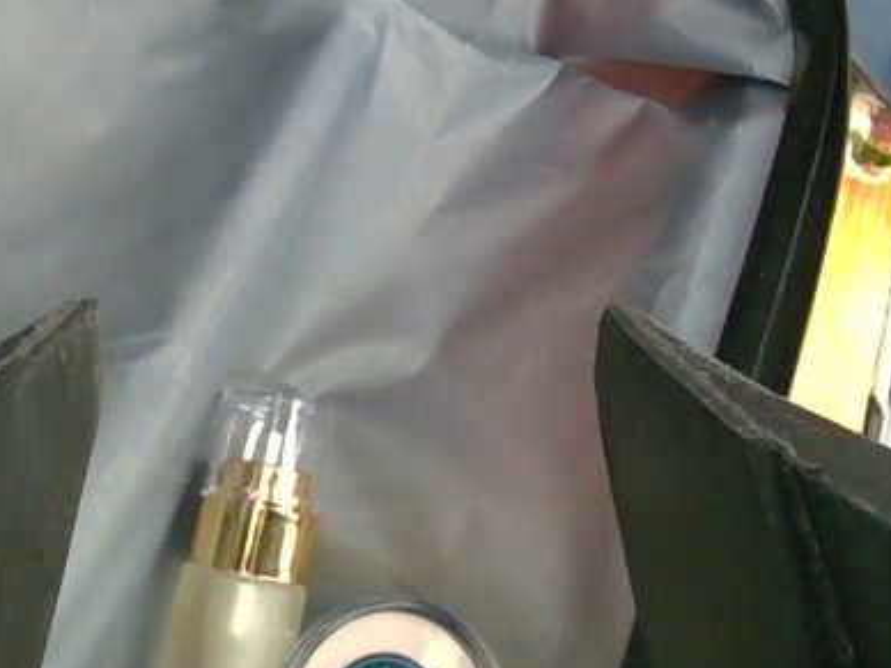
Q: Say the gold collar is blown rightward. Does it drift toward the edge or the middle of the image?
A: the middle
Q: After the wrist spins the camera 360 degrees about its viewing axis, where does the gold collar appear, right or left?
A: left
